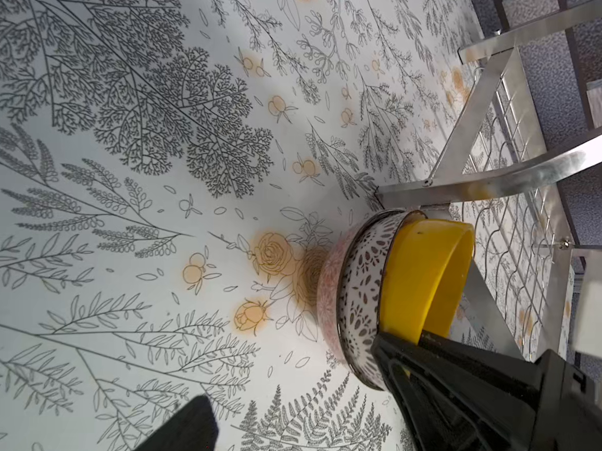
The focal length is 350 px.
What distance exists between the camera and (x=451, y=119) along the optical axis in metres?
0.413

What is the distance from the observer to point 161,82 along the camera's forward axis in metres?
0.213

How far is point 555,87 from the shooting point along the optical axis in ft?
1.693

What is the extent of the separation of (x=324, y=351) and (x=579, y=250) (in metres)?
0.537

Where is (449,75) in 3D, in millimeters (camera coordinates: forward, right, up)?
(411, 189, 180)

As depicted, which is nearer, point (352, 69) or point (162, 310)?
point (162, 310)

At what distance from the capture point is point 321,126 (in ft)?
0.921

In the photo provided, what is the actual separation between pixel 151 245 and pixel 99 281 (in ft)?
0.086

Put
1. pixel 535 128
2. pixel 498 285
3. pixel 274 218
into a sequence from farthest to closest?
pixel 498 285 > pixel 535 128 > pixel 274 218

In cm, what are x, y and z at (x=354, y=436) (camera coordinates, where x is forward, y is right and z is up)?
(29.3, 4.7, -16.2)

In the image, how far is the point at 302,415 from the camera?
0.861 ft

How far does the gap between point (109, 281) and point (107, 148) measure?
6.1 centimetres

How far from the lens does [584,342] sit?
0.343 feet

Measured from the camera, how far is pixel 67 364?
0.188 metres

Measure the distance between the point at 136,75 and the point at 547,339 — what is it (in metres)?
0.580

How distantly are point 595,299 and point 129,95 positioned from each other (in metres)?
0.227

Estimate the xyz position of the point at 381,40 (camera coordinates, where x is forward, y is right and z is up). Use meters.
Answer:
(0.330, 0.080, 0.171)

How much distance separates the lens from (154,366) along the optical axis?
0.208 m

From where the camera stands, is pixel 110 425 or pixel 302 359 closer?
pixel 110 425

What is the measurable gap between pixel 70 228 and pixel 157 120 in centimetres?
6.4

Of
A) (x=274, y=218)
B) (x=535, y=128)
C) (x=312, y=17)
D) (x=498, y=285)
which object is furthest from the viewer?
(x=498, y=285)

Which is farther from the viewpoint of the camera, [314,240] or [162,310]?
[314,240]

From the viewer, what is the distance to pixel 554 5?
1.418 ft
